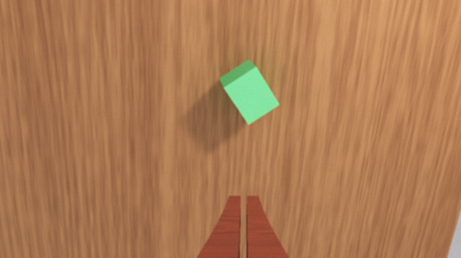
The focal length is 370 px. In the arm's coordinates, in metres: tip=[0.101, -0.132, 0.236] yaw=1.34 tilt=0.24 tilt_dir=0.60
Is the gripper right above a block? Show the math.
Block: pixel (249, 91)
Where the gripper would land: (204, 84)
Gap right in the image ≈ 0.039 m
Gap up in the image ≈ 0.001 m
Image right, in the arm's axes = (cos(yaw), sin(yaw)) = (cos(1.34), sin(1.34)) = (0.229, 0.973)
Image up, in the arm's axes = (-sin(yaw), cos(yaw)) = (-0.973, 0.229)
Move = gap right × image right + gap up × image up = 0.039 × (0.229, 0.973) + 0.001 × (-0.973, 0.229) = (0.008, 0.038) m
Target = tip + move = (0.101, -0.132) + (0.008, 0.038) = (0.109, -0.094) m
Distance to move = √(0.008² + 0.038²) = 0.039 m
Lined up (within 0.02 m)? 0.039 ≥ 0.02, so no
